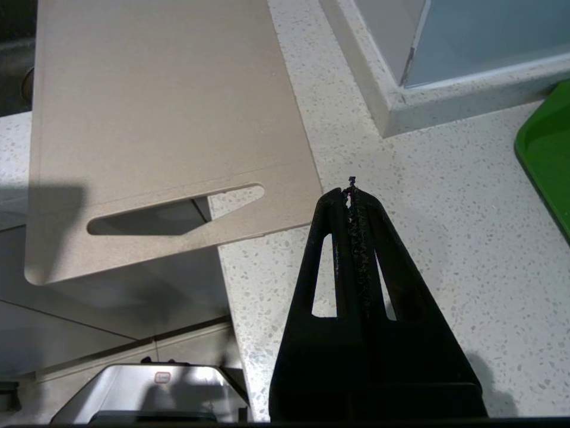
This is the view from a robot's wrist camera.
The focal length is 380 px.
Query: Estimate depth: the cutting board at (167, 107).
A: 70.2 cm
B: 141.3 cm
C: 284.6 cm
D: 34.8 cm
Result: D
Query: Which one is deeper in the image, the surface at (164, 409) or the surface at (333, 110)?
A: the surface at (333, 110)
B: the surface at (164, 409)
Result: B
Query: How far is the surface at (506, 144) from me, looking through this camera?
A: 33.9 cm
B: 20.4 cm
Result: A
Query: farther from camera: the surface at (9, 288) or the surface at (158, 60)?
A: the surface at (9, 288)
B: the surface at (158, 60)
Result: A
